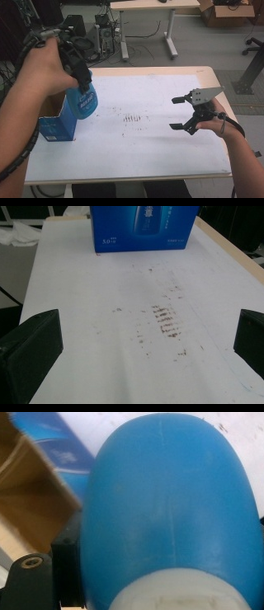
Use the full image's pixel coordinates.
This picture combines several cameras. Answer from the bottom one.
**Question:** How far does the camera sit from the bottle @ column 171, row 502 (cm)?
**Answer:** 6.8 centimetres.

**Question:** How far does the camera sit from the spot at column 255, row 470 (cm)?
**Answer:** 35.2 centimetres.

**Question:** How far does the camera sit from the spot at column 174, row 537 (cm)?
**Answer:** 6.5 centimetres.

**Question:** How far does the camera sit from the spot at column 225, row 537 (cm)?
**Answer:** 6.6 centimetres.

